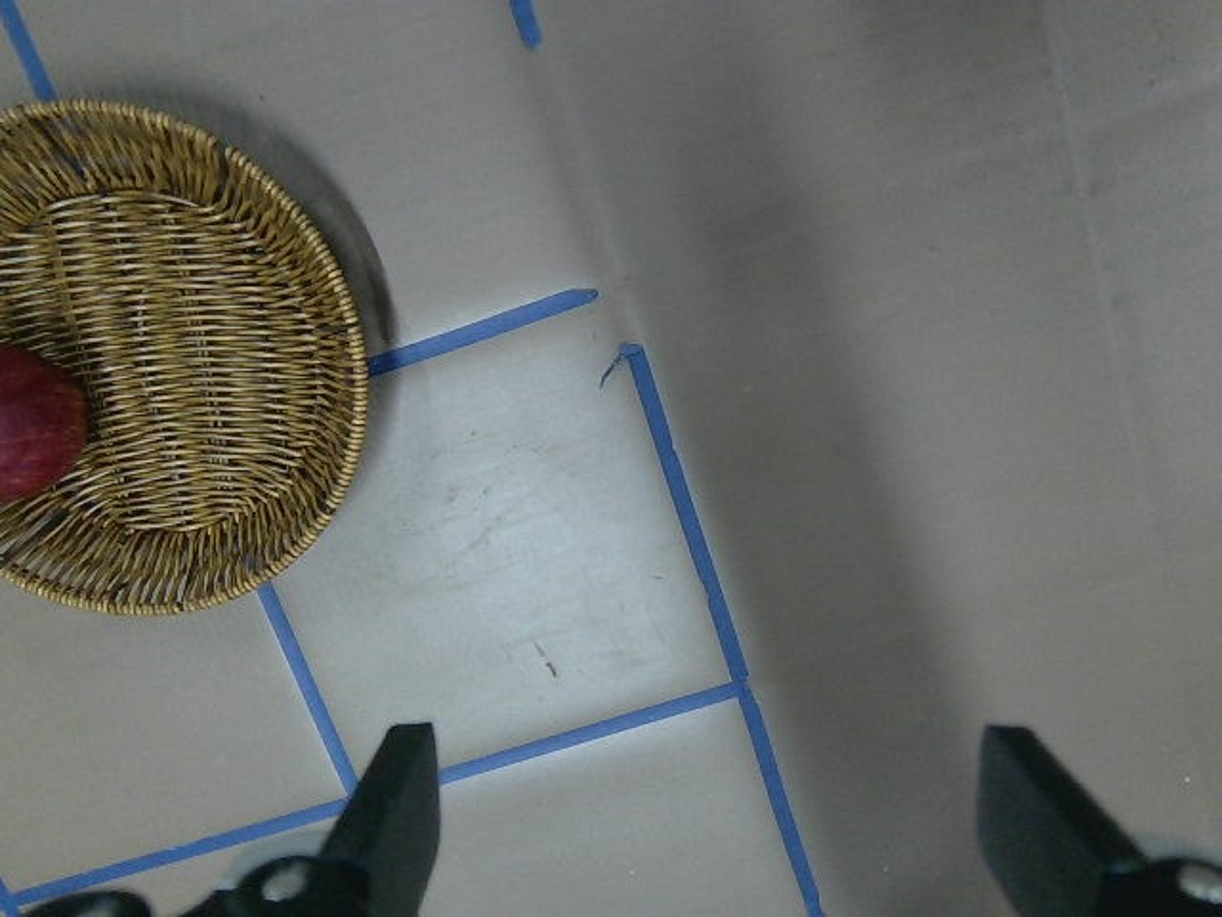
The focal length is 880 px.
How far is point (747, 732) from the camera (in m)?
0.501
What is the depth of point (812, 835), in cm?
51.5
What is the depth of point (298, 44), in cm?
42.5
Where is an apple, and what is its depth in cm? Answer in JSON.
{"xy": [44, 411], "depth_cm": 41.2}
